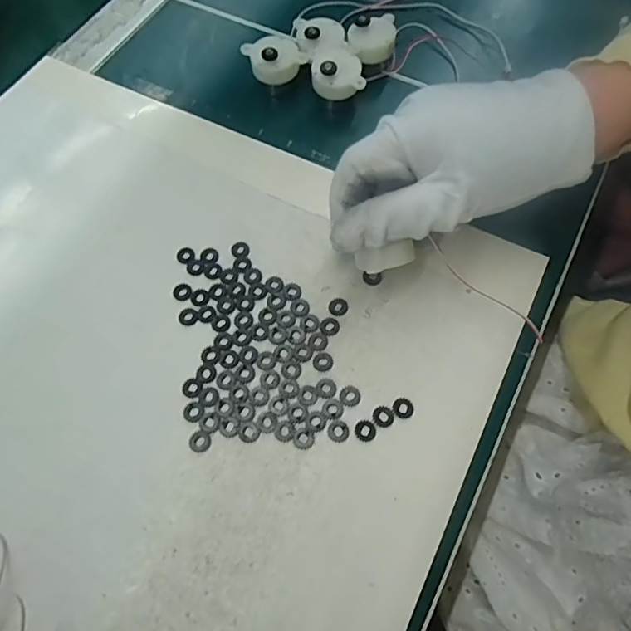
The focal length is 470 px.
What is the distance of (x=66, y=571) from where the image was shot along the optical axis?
0.698ft

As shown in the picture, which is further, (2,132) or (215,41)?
(215,41)

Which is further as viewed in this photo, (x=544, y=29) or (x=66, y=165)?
(x=544, y=29)

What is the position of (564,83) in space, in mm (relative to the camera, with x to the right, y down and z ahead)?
(118, -110, 222)

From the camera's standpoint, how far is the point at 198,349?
0.254 metres

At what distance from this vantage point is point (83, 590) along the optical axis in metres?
0.210

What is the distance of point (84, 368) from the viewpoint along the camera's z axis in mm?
250

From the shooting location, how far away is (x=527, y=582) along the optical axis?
320 millimetres

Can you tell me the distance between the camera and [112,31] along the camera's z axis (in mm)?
357

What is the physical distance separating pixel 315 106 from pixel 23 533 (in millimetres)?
306

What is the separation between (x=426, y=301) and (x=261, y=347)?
0.095 metres

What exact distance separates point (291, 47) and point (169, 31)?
0.369 ft

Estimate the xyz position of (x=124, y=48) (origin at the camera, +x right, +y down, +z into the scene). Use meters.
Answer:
(-0.144, -0.200, 0.351)

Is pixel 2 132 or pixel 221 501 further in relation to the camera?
pixel 2 132

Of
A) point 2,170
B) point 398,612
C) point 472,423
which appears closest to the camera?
point 398,612

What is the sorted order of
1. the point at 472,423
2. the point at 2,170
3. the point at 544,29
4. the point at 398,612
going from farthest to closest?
the point at 544,29 → the point at 2,170 → the point at 472,423 → the point at 398,612

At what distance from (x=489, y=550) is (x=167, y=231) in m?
0.311

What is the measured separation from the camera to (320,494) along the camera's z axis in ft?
0.727

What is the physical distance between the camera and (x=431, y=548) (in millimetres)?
214

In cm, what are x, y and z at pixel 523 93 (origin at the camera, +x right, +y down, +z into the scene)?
(9.8, -10.4, 22.0)

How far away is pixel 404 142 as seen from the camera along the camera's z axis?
0.708ft

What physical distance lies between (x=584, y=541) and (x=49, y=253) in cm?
36.8

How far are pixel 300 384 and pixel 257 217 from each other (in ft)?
0.356
